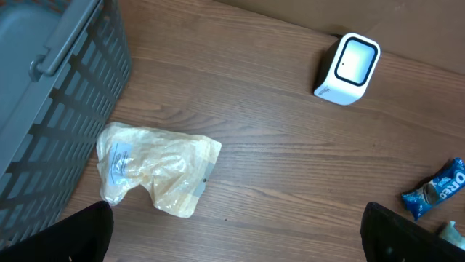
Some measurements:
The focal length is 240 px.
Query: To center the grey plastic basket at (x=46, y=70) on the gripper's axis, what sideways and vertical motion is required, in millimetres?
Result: You'd move 141 mm left and 36 mm up.
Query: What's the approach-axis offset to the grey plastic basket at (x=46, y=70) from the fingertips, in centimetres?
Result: Roughly 10.8 cm ahead of the tips.
